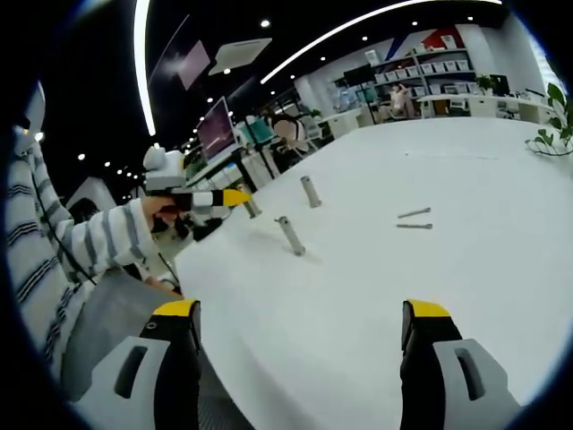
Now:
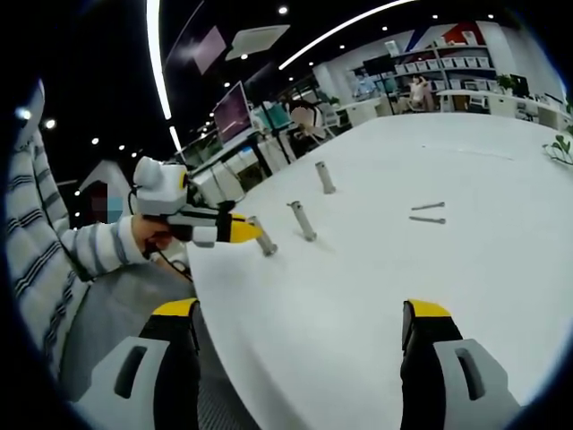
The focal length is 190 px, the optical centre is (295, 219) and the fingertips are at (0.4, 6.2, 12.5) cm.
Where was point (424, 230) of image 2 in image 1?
[411, 237]
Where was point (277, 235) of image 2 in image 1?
[266, 250]
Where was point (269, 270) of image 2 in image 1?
[262, 283]
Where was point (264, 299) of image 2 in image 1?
[258, 312]
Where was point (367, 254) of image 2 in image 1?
[357, 264]
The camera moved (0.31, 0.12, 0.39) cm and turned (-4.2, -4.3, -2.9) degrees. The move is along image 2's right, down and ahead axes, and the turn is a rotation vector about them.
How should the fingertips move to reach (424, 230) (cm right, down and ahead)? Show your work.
Same point in image 1: (411, 237)
Lens distortion: too large to triangulate
Estimated depth ≈ 19.5 cm
Right of the camera ≈ 15.8 cm
Down from the camera ≈ 1.4 cm
From the fingertips = (right, down, depth) - fingertips = (15.8, 1.4, 19.5) - (0.4, 6.2, 12.5) = (15.4, -4.8, 7.0) cm
Would closing now pinch that exact spot? no
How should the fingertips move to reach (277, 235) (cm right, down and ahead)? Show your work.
Same point in image 1: (266, 250)
Lens distortion: small
Without the rotation = (266, 250) rotated by (4.2, 4.3, 2.9) degrees = (279, 235)
Parallax in x = 279 - 277 = 2 px, too small to triangulate
Estimated depth ≈ 33.2 cm
Right of the camera ≈ -3.3 cm
Down from the camera ≈ 2.8 cm
From the fingertips = (right, down, depth) - fingertips = (-3.3, 2.8, 33.2) - (0.4, 6.2, 12.5) = (-3.7, -3.4, 20.7) cm
Would closing now pinch that exact spot? no
